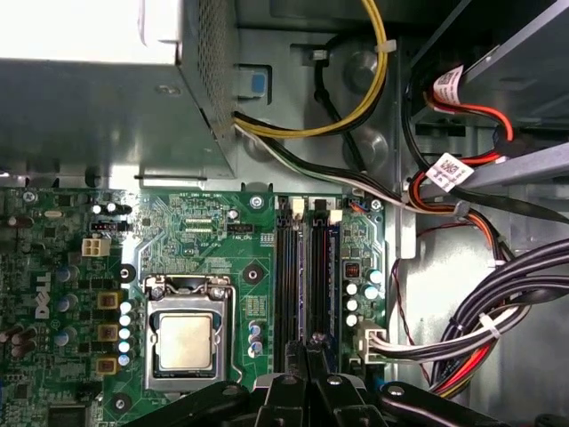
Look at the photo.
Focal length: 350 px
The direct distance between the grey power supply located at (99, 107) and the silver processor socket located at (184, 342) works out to 146mm.
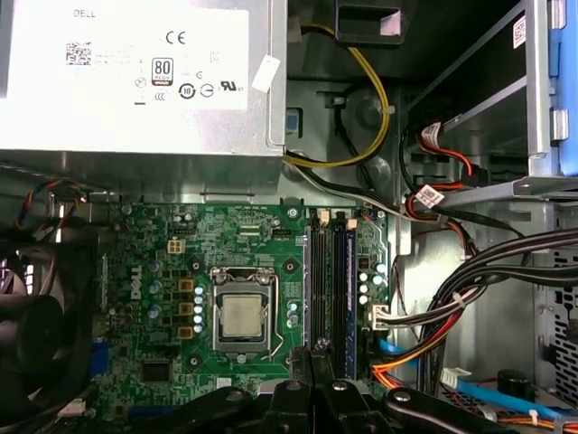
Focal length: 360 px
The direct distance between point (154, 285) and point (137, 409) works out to 97mm.
